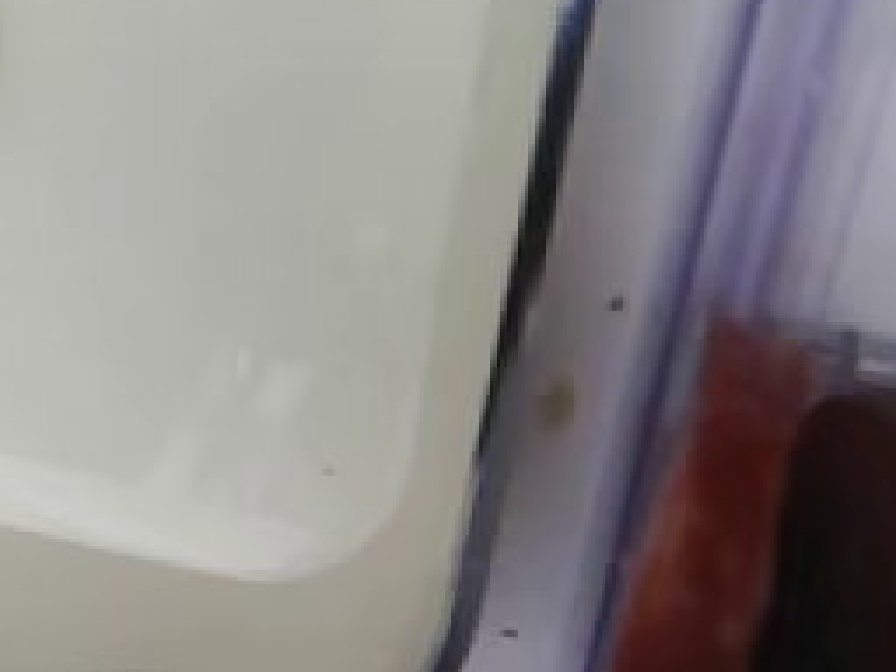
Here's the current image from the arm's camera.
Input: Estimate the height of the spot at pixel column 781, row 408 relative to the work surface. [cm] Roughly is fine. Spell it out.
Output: four centimetres
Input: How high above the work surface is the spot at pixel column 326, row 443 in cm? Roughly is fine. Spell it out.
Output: zero centimetres
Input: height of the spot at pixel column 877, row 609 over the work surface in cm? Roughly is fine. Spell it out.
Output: five centimetres
